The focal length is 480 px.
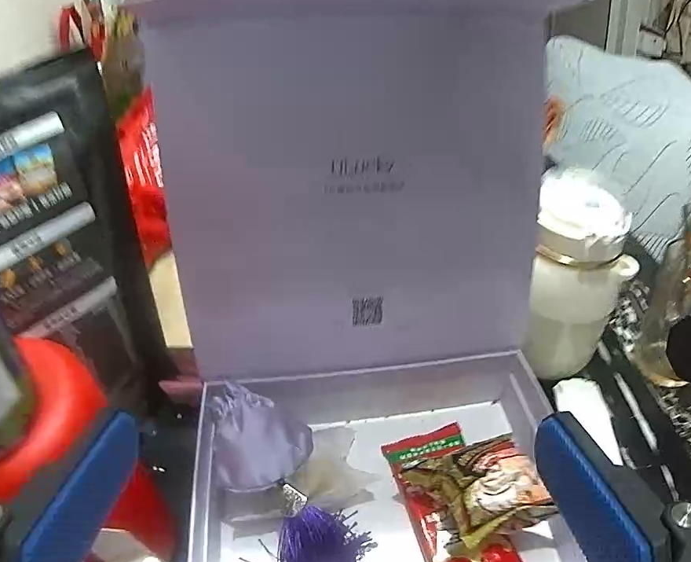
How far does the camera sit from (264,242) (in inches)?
10.42

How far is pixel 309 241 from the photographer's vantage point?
268 millimetres

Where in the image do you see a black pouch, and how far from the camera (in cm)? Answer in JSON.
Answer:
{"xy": [52, 181], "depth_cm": 21.6}

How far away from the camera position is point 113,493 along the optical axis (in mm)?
91

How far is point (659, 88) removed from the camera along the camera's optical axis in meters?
0.55

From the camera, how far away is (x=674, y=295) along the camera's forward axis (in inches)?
12.43

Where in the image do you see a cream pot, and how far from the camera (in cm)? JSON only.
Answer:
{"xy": [574, 307], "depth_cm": 30.8}

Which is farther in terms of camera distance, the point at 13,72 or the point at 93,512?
the point at 13,72

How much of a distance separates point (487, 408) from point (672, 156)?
1.413 ft

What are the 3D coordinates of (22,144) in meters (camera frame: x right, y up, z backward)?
(-0.167, 0.070, -0.202)

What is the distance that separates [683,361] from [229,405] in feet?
0.80

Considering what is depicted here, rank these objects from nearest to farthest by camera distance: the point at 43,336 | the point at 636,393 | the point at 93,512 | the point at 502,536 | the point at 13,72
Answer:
1. the point at 93,512
2. the point at 13,72
3. the point at 43,336
4. the point at 502,536
5. the point at 636,393

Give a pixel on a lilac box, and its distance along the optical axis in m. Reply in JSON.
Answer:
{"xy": [360, 200], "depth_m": 0.260}

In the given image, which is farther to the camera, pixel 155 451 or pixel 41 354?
pixel 155 451

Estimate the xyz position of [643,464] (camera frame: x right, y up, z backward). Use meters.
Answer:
(0.226, -0.139, -0.295)

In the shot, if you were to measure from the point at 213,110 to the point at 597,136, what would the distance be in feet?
2.10

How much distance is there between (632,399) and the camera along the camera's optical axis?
344 mm

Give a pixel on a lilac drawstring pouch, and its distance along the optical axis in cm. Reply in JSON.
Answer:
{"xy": [256, 445], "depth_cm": 25.4}

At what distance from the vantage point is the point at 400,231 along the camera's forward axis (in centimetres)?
27.1

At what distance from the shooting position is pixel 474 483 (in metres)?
0.24

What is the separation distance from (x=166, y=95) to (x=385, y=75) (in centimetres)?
11.4

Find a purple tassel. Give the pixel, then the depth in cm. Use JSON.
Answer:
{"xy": [319, 551], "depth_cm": 23.5}

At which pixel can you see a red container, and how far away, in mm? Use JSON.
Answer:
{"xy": [75, 394], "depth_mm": 181}
